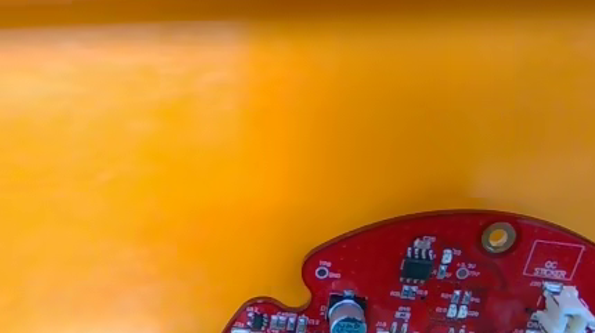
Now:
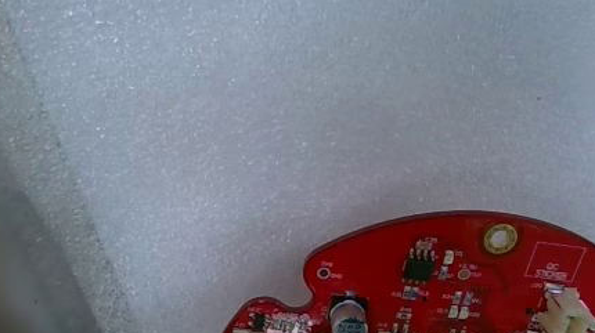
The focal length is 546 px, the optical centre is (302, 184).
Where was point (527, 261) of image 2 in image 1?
moved
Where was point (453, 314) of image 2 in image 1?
moved
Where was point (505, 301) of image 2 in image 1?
moved
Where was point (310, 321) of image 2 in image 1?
moved
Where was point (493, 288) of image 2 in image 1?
moved
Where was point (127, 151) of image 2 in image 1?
out of view
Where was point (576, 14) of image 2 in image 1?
out of view
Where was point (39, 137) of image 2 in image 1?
out of view
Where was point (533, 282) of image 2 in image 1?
moved
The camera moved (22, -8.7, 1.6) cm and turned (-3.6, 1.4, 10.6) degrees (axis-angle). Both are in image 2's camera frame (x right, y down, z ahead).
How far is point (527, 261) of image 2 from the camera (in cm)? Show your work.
Match in image 1: it moved, so can't triangulate
Estimated depth ≈ 10.6 cm
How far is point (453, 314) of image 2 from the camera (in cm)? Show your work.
Match in image 1: it moved, so can't triangulate
Estimated depth ≈ 10.9 cm
